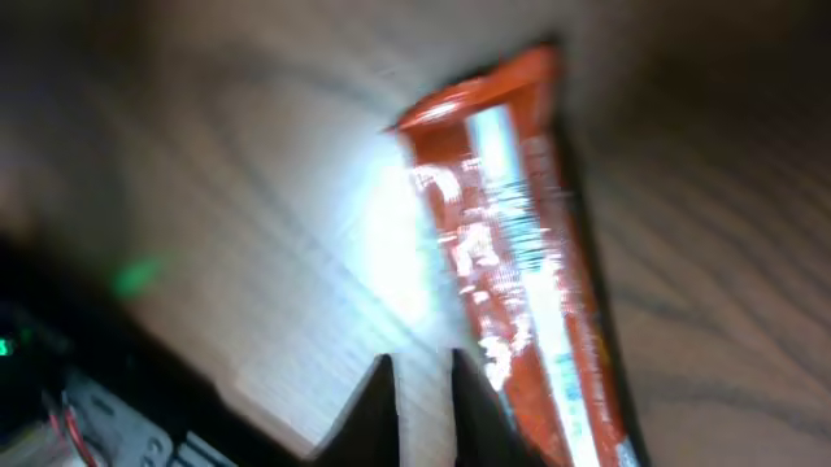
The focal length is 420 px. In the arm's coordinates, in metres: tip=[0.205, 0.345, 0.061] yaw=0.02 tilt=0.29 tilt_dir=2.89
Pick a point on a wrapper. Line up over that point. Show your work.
Wrapper: at (474, 130)
Where the gripper would land: (464, 264)
Gap right in the image ≈ 0.002 m
Gap up in the image ≈ 0.049 m
Image right, in the arm's axes = (cos(yaw), sin(yaw)) = (cos(0.02), sin(0.02)) = (1.000, 0.020)
Image up, in the arm's axes = (-sin(yaw), cos(yaw)) = (-0.020, 1.000)
Move = gap right · image right + gap up · image up = 0.002 · (1.000, 0.020) + 0.049 · (-0.020, 1.000) = (0.001, 0.049) m
Target = tip + move = (0.205, 0.345) + (0.001, 0.049) = (0.206, 0.394) m
Length of the move = √(0.001² + 0.049²) = 0.049 m
Already lined up (within 0.02 m)? 0.049 ≥ 0.02, so no
